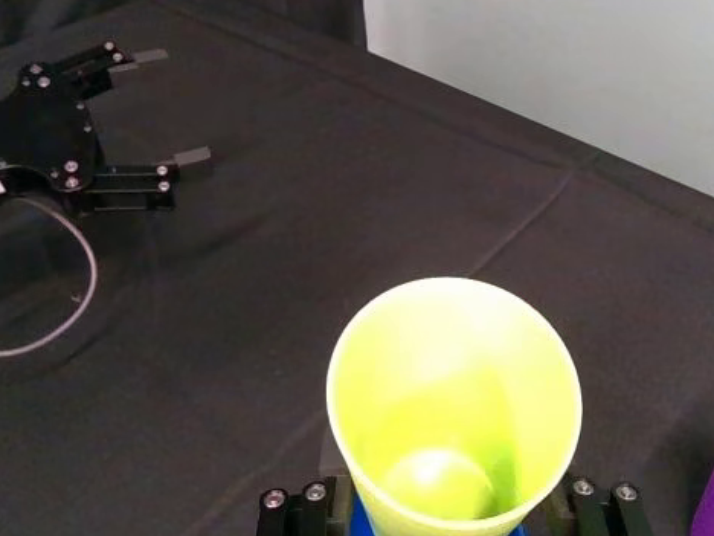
The spot at [49, 413] closer than 15 cm to the lens?
No.

In this picture, how far from the camera is the yellow-green cup at [453, 397]? (in cm) No need to be exact.
18 cm.

Estimate the distance that separates the spot at [174, 165] and the spot at [713, 95]. (in cm) No need to be exact.
58 cm.

does the spot at [106, 20] sit further than 130 cm away from the lens
No.

Between the yellow-green cup at [453, 397] and the spot at [49, 413], what's the distance? (in cm) No need to be exact.
26 cm.

How much distance separates the camera from the spot at [182, 110]? (in cm) No need to be exact.
56 cm.

Quick one: depth of the spot at [174, 165]? (in cm) No need to be exact.
32 cm.

